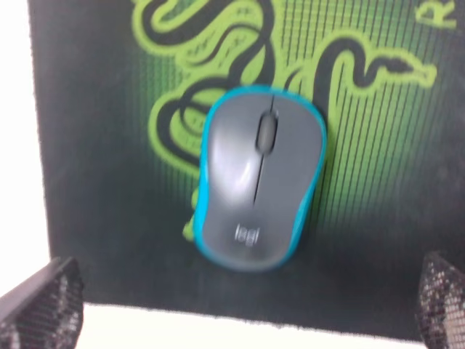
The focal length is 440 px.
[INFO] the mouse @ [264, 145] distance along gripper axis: 88 mm
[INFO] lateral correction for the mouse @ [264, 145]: right
